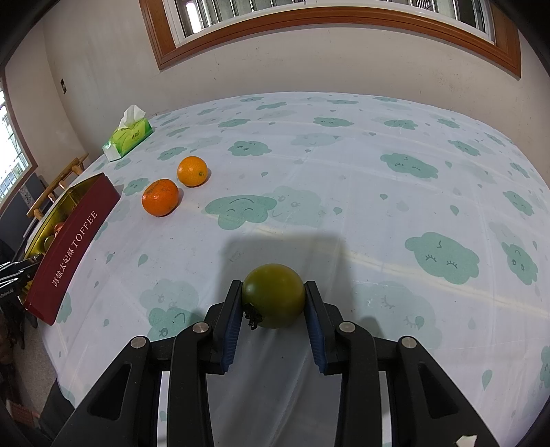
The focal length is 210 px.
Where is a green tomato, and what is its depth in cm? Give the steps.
Location: (273, 295)
Edge pixels: (242, 296), (305, 296)
Apparent size = 305 - 242 = 63 px
Real size: about 3.2 cm
Distance = focal length * real size / apparent size = 210 * 3.2 / 63 = 10.7 cm
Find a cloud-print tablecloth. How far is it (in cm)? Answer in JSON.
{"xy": [378, 192], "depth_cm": 17.4}
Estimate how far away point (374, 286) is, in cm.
12.1
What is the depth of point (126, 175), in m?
0.32
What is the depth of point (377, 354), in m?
0.06
